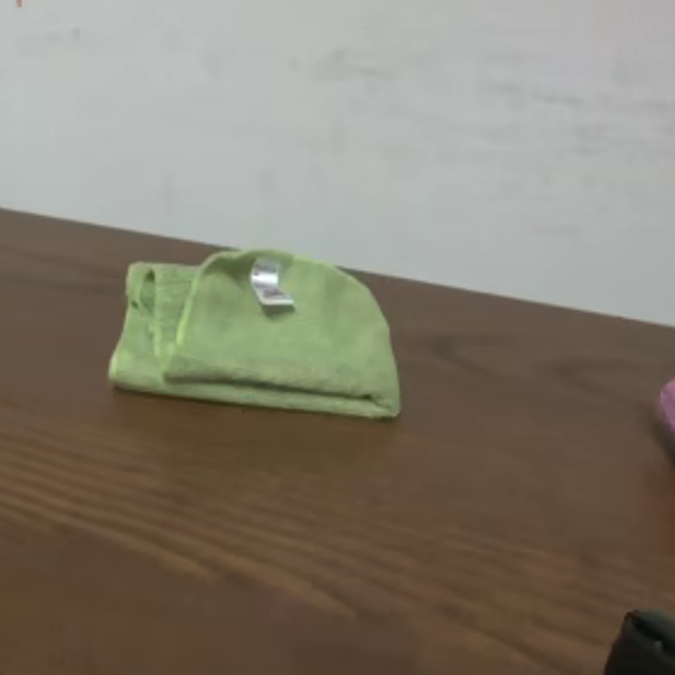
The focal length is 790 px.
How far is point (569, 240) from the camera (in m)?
0.606
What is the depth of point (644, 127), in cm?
55.7
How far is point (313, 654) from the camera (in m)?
0.307
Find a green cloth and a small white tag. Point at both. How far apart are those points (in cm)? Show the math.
Green cloth: pixel (216, 349), depth ≈ 45.5 cm
Small white tag: pixel (264, 269), depth ≈ 50.0 cm
Difference in the image plane ≈ 5.9 cm
Depth difference = 50.0 - 45.5 = 4.5 cm
Total distance = √(difference in the image plane² + depth difference²) = √(5.9² + 4.5²) = 7.4 cm
